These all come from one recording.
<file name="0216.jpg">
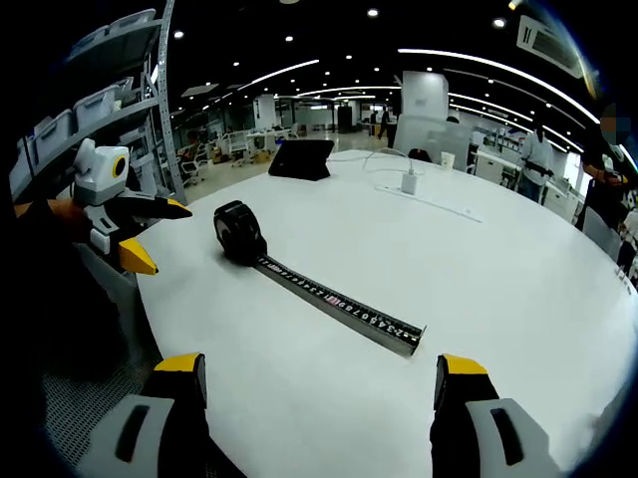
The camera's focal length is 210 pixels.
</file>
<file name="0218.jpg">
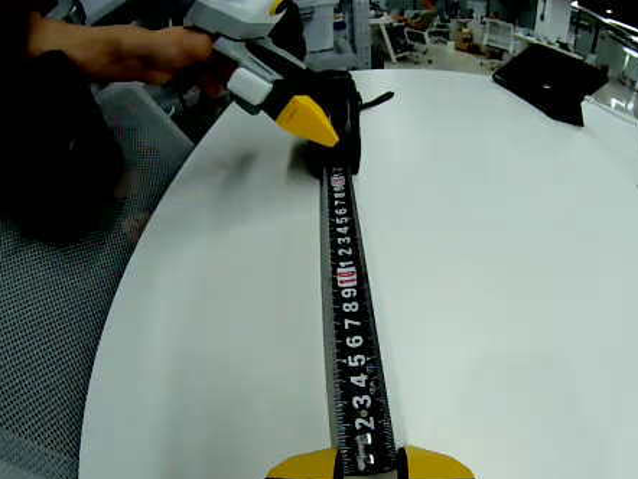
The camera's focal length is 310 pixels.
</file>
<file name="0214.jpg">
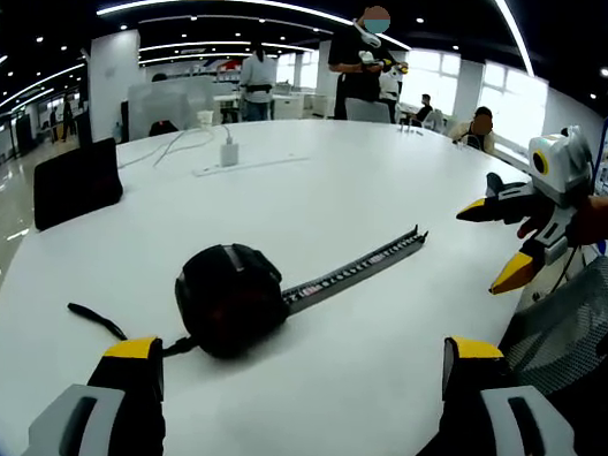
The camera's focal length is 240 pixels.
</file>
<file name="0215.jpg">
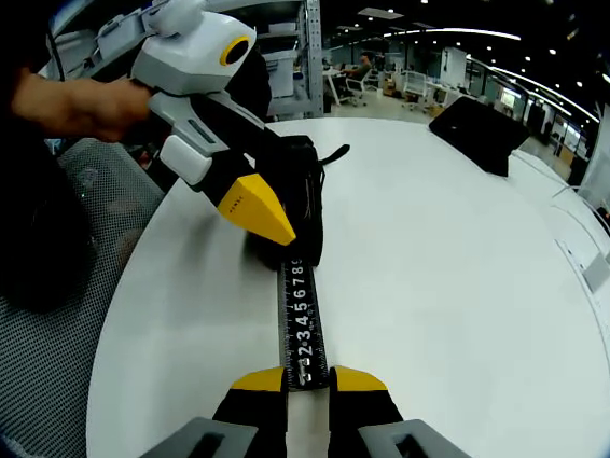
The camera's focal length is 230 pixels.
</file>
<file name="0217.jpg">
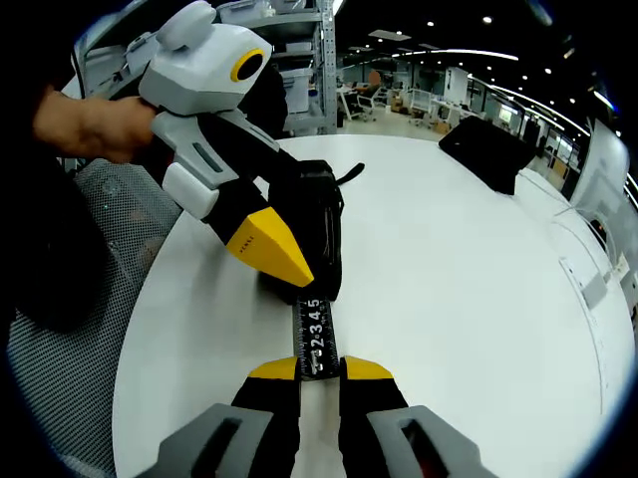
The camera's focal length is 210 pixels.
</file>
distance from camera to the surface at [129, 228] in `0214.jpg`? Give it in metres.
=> That's 0.330 m.
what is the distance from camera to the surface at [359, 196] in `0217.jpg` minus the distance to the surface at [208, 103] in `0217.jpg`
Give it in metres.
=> About 0.164 m.
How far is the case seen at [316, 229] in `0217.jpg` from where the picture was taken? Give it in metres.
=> It's about 0.124 m away.
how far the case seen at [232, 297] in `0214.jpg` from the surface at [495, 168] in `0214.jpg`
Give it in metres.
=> Best guess: 1.431 m.
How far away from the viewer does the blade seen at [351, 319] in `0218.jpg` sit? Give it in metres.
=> 0.147 m.
